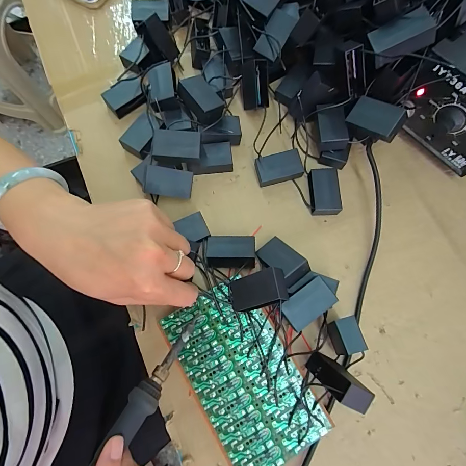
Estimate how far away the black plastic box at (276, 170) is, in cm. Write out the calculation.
Edge pixels: (256, 173), (301, 161)
Physical size ≈ 5.2 cm
Apparent size = √((301 - 256)² + (173 - 161)²) = 47 px
Focal length ≈ 280 px
Depth = focal length × physical size / apparent size = 280 × 5.2 / 47 = 31.0 cm
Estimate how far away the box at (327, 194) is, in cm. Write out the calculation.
Edge pixels: (325, 168), (325, 215)
Physical size ≈ 5.1 cm
Apparent size = 215 - 168 = 47 px
Depth = focal length × physical size / apparent size = 280 × 5.1 / 47 = 30.4 cm
